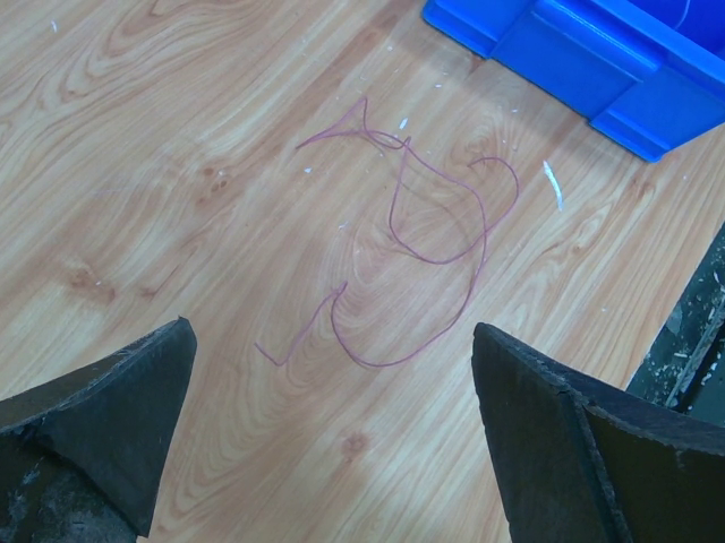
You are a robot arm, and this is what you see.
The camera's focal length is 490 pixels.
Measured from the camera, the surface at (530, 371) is 108 mm away.
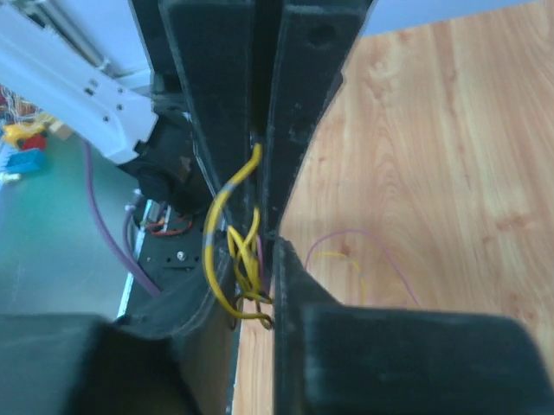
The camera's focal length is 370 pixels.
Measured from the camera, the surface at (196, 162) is 428 mm away.
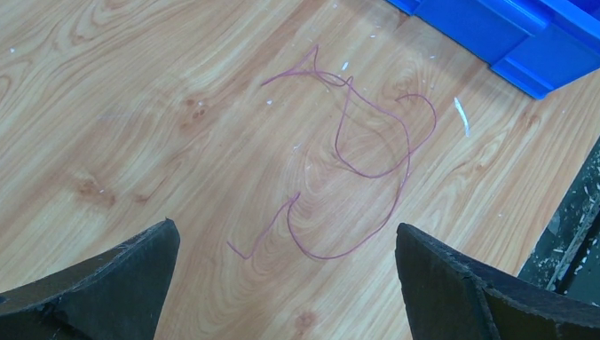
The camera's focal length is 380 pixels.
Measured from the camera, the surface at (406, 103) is 317 mm away.
